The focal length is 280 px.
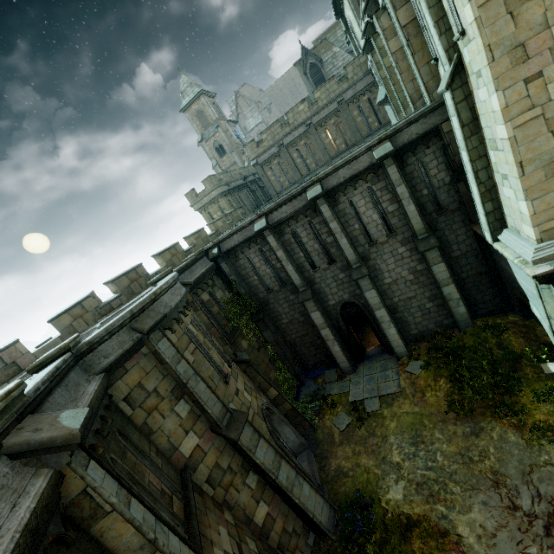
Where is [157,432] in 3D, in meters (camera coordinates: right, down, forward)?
(-3.30, 4.28, 7.62)

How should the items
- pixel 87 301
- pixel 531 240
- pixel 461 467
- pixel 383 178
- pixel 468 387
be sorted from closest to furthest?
pixel 531 240 → pixel 461 467 → pixel 468 387 → pixel 383 178 → pixel 87 301

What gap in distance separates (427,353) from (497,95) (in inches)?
432

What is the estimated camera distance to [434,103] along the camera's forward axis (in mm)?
10484

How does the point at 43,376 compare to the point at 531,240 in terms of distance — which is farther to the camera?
the point at 531,240

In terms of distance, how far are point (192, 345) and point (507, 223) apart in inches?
452

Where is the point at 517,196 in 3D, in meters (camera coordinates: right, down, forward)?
(6.85, -2.31, 7.89)

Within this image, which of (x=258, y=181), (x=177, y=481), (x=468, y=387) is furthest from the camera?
(x=258, y=181)

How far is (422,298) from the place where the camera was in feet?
46.1

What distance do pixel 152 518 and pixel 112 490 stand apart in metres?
0.96

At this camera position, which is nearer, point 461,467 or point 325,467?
point 461,467

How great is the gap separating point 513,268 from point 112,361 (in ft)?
44.2

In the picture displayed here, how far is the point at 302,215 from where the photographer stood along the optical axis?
14.0 metres

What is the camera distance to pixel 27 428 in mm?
3719

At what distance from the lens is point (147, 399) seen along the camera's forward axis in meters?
7.68

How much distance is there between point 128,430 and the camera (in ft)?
22.4

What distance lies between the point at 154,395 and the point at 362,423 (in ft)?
32.0

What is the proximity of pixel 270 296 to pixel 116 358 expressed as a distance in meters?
10.3

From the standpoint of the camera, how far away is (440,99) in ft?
34.1

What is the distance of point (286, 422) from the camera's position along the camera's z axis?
41.9ft

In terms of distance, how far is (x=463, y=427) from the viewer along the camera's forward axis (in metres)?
10.3

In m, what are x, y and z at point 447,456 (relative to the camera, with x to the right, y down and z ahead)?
(6.04, 6.38, 9.84)

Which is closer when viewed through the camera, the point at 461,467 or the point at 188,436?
the point at 188,436
